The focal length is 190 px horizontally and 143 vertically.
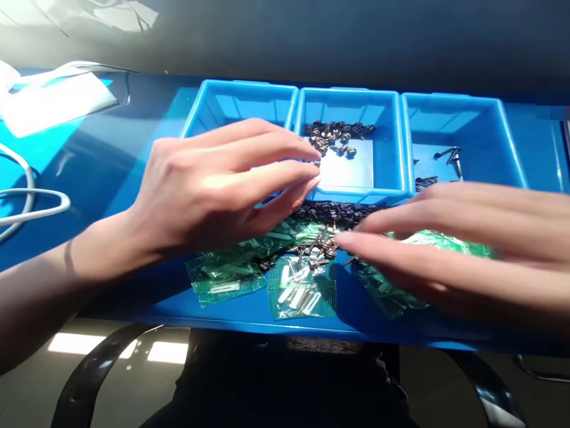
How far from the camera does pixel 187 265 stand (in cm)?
17.3

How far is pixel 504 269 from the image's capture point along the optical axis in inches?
2.38

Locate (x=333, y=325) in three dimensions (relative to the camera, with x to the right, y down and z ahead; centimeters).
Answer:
(4.2, 12.6, 15.9)

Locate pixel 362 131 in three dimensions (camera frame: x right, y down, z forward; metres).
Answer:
(0.092, -0.129, 0.213)

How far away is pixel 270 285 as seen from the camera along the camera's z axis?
6.69 inches

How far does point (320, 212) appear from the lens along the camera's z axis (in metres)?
0.184

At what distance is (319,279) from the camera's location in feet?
0.556

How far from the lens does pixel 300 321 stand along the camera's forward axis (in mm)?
162

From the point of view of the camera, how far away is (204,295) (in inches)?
6.71

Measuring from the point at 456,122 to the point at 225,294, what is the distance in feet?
1.112

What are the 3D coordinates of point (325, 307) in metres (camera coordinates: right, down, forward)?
(0.036, 0.108, 0.163)

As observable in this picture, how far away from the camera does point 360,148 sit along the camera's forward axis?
0.210m

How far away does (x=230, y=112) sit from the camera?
225 mm
